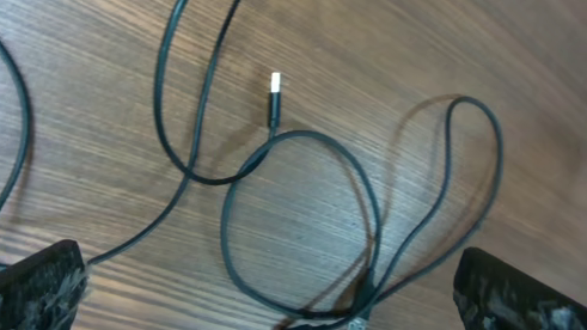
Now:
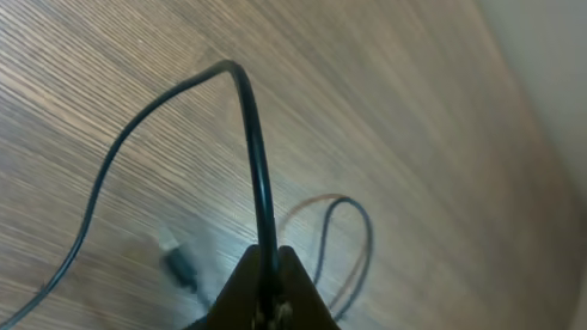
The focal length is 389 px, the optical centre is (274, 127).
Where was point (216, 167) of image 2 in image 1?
[320, 74]
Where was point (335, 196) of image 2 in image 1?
[453, 96]
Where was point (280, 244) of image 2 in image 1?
[399, 151]
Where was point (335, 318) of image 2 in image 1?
[467, 229]
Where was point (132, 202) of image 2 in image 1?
[242, 117]
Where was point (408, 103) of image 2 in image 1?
out of view
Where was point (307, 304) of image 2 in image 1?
on the gripper
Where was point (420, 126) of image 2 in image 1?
[546, 5]
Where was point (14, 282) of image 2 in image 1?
[152, 199]
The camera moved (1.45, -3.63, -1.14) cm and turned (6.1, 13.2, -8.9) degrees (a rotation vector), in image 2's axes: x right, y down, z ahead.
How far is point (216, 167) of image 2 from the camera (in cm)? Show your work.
Same point in image 1: (320, 74)
Lens distortion: small
With the camera's turn undone = (320, 74) rotated by (-6.1, -13.2, 8.9) degrees = (235, 117)
Shift in y = 117 - 167 = -50 px
Pixels from centre = 117 - 127 = -10 px
Depth = (focal length * move down - pixels from centre * move ahead) / shift = (389 * (-3.63) - (-10) * (-1.14)) / (-50) = (-1412.07 - 11.4) / (-50) = -1423.47 / (-50) = 28.5 cm
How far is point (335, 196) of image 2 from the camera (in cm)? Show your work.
Same point in image 1: (453, 96)
Lens distortion: small
With the camera's turn undone = (453, 96) rotated by (-6.1, -13.2, 8.9) degrees = (353, 158)
Shift in y = 158 - 196 = -38 px
Pixels from centre = 158 - 127 = 31 px
Depth = (focal length * move down - pixels from centre * move ahead) / shift = (389 * (-3.63) - 31 * (-1.14)) / (-38) = (-1412.07 - (-35.34)) / (-38) = -1376.73 / (-38) = 36.2 cm
